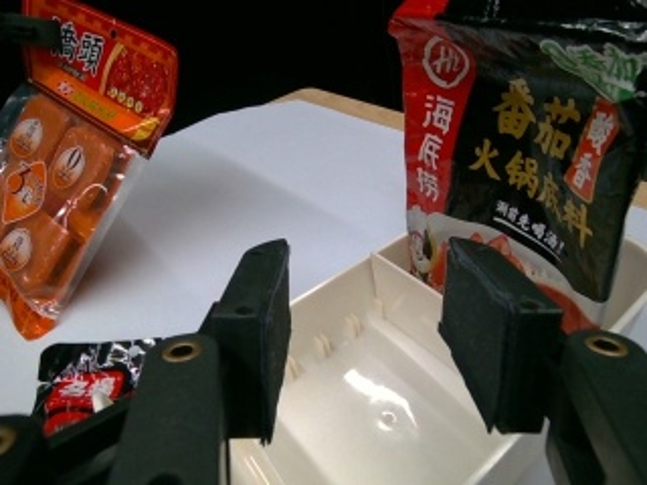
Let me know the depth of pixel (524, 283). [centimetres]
Depth: 7.9 cm.
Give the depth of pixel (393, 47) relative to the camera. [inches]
Pixel (393, 47) sits about 60.7 in away.
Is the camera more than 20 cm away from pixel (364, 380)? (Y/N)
Y
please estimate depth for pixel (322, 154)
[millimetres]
520 mm from the camera.
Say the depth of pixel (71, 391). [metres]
Estimated at 0.284 m.
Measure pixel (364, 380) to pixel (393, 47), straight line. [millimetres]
My estimate is 1507 mm.
